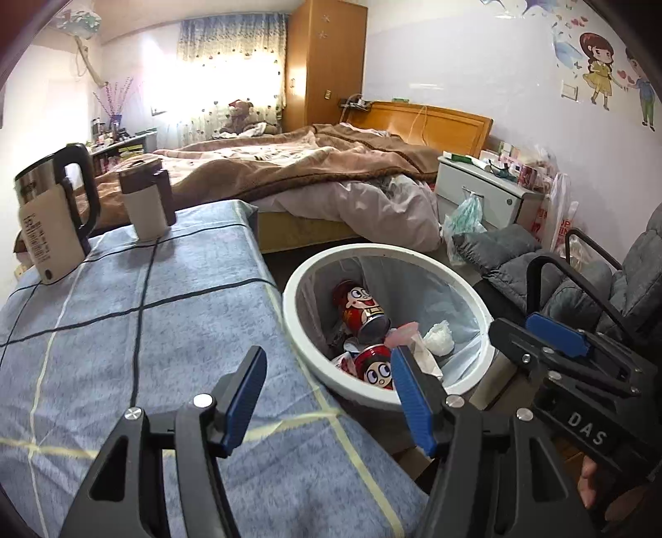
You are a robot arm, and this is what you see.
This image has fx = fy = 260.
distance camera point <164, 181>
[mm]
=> 306 mm
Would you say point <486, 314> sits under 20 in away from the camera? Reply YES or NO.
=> YES
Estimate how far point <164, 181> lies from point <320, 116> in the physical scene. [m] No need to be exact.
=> 2.12 m
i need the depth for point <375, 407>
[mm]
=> 183 mm
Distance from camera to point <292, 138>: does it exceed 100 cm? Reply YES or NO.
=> YES
